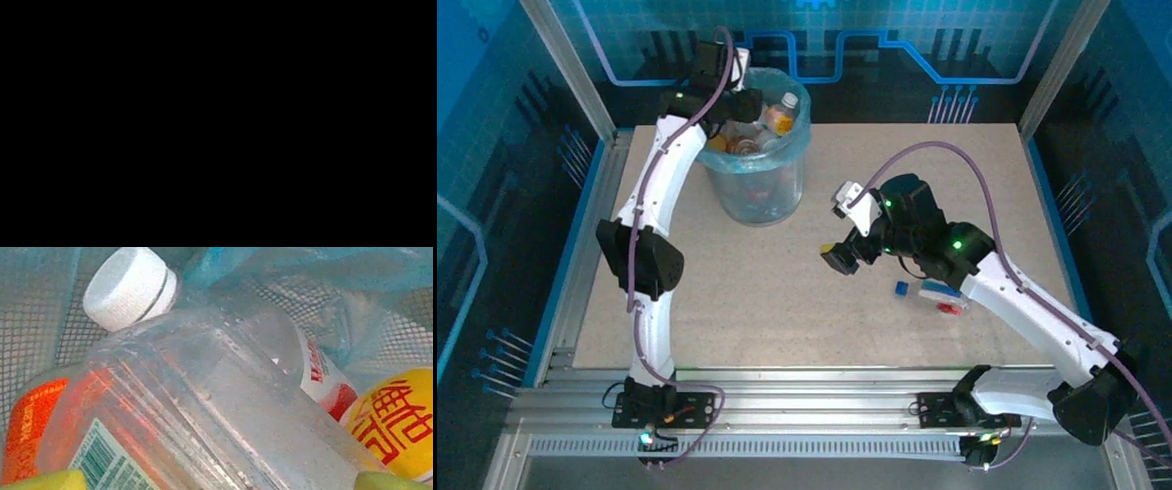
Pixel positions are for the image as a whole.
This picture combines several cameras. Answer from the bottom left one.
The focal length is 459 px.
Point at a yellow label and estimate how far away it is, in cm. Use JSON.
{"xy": [406, 428], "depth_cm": 12.9}
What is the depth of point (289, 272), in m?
0.176
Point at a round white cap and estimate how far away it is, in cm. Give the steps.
Position in the image: (131, 286)
Edge pixels: (97, 325), (163, 259)
Span in pixels = sqrt((163 - 97)^2 + (325 - 259)^2) = 93 px
True span: about 3.2 cm
Distance from the camera = focal length * true span / span in pixels = 459 * 3.2 / 93 = 15.8 cm
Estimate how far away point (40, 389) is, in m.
0.169
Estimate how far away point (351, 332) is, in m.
0.213
